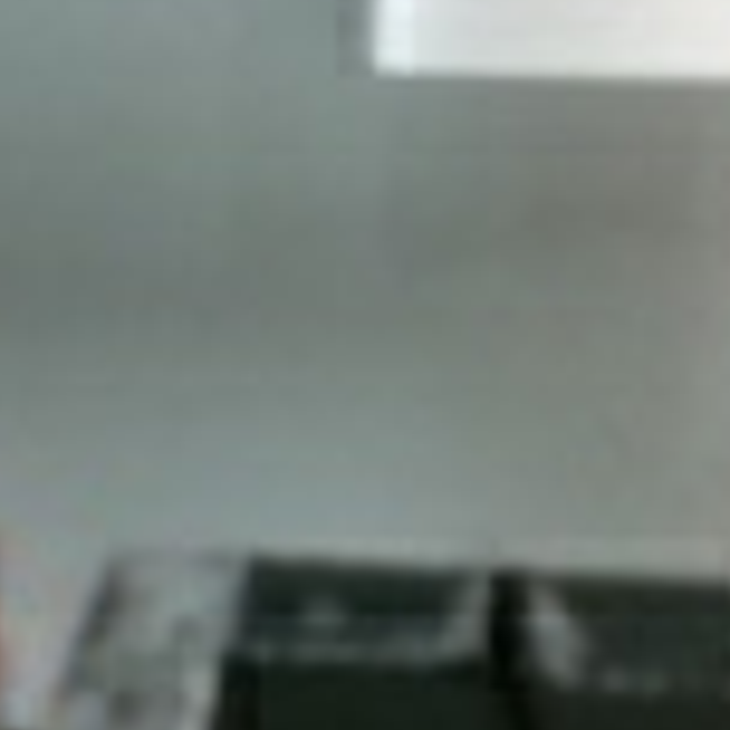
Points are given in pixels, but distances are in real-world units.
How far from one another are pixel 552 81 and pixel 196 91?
36 mm

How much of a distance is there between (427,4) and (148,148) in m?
0.043

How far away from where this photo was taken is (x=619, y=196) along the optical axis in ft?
0.506

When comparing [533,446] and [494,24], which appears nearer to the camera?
[494,24]

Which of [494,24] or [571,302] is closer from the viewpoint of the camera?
[494,24]

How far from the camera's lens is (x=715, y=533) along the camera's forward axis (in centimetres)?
17.1

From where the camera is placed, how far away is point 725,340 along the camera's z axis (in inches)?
6.32

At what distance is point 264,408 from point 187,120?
3.3 centimetres

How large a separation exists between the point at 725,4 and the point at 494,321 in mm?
49

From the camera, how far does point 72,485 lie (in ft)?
0.554

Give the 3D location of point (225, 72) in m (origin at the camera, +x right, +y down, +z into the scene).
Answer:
(-0.014, -0.029, 0.149)

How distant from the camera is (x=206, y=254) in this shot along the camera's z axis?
0.157 meters

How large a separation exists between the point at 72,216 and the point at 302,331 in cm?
2.7

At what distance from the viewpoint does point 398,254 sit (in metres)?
0.157

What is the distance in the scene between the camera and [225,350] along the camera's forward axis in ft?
0.530

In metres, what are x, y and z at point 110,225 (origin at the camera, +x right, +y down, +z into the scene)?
(-0.027, -0.014, 0.156)

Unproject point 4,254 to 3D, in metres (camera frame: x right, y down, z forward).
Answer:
(-0.038, -0.011, 0.157)

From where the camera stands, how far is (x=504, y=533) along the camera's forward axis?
171 mm

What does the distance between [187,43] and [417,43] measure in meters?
0.035

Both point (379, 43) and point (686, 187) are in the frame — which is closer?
point (379, 43)

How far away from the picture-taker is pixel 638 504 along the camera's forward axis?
0.169 meters
